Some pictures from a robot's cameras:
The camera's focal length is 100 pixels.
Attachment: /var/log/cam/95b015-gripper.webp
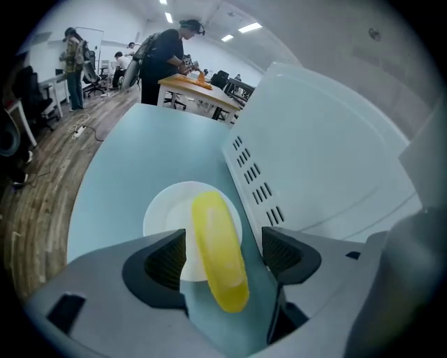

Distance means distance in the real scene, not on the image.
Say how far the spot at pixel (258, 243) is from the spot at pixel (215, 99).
106.6 cm.
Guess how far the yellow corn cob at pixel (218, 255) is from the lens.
10.4 cm.
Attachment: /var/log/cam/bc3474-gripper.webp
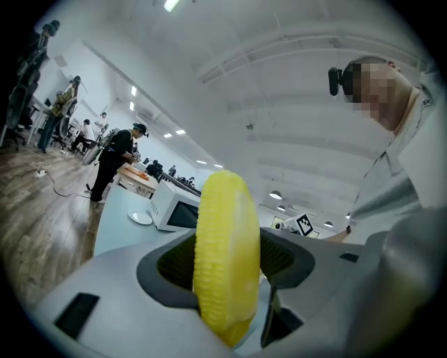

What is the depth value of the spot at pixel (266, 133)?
315.5 cm.
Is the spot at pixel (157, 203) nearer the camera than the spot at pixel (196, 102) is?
Yep.
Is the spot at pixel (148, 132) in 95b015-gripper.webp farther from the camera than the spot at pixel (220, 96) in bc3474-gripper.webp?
Nope.
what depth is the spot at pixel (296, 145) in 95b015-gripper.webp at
11.8 cm.
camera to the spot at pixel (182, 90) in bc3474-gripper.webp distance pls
188.9 cm.
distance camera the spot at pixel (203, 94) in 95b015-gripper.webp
75.9 cm.
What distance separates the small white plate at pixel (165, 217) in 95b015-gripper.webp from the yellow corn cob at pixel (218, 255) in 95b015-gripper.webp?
8.9 cm.
